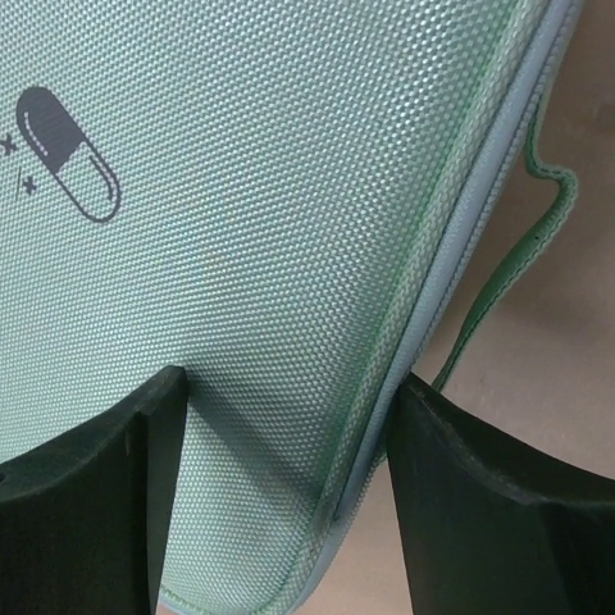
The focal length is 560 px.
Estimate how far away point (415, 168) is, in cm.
10.9
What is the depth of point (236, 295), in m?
0.133
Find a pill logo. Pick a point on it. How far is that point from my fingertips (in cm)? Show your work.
Where the fingertips would meet: at (283, 373), depth ≈ 15.0 cm
Pill logo: at (50, 131), depth ≈ 14.5 cm
Forward = object depth - fingertip depth = 14.5 - 15.0 = -0.5 cm
Right of the fingertips ≈ -6.1 cm
Down from the fingertips ≈ -6.4 cm
Straight-line distance = √(forward² + right² + down²) = √((-0.5)² + (-6.1)² + (-6.4)²) = 8.9 cm
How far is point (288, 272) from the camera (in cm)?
12.6
